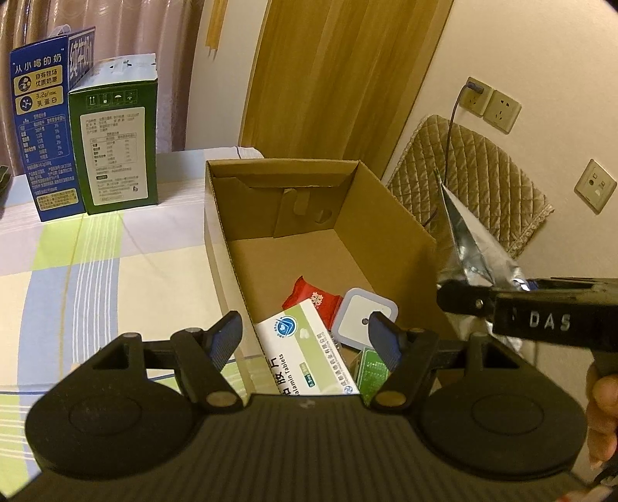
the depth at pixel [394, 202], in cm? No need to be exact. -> Depth: 34 cm.
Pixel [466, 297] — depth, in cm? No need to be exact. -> 16 cm or so.
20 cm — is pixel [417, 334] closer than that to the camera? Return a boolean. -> true
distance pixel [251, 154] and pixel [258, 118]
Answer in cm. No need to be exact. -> approx 8 cm
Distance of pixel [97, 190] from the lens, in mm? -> Somewhere near 340 mm.
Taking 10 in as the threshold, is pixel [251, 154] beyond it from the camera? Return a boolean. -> true
